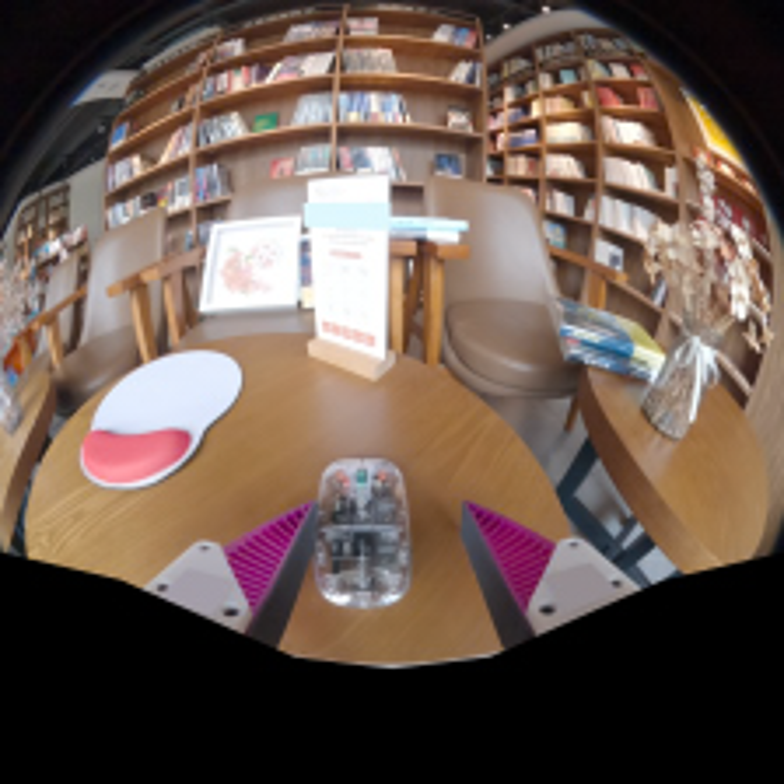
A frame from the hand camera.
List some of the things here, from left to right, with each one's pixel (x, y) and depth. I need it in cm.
1. white mouse pad: [155, 418]; 26.7 cm
2. white picture frame: [250, 264]; 77.7 cm
3. book: [281, 166]; 148.0 cm
4. white sign: [348, 218]; 27.6 cm
5. wooden sign holder: [372, 369]; 34.5 cm
6. book: [449, 166]; 151.5 cm
7. brown leather chair: [498, 302]; 91.4 cm
8. book: [554, 232]; 236.3 cm
9. book: [593, 327]; 41.6 cm
10. book: [607, 253]; 167.7 cm

